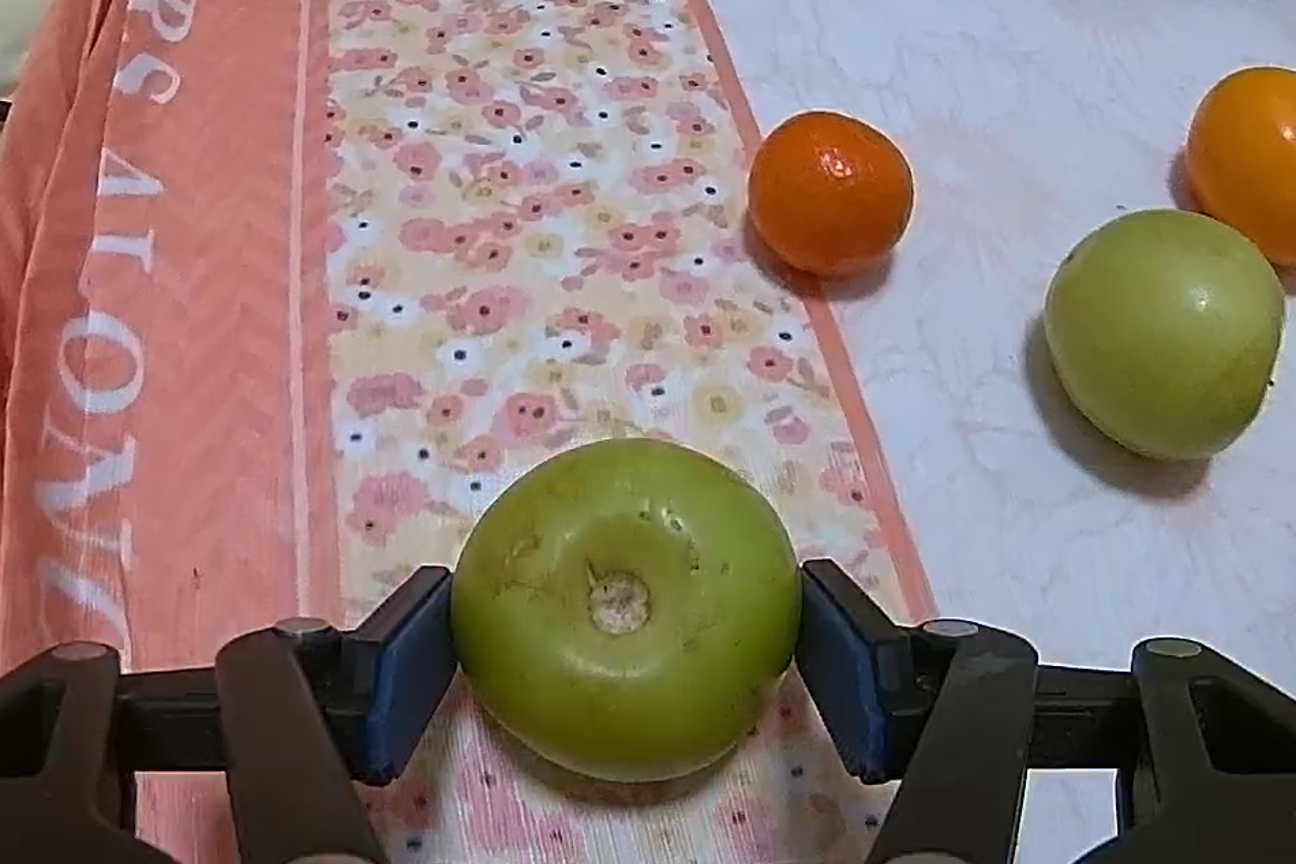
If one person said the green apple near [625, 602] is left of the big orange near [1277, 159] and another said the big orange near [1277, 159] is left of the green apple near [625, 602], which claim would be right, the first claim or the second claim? The first claim.
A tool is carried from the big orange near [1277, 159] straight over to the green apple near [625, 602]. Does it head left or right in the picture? Left.
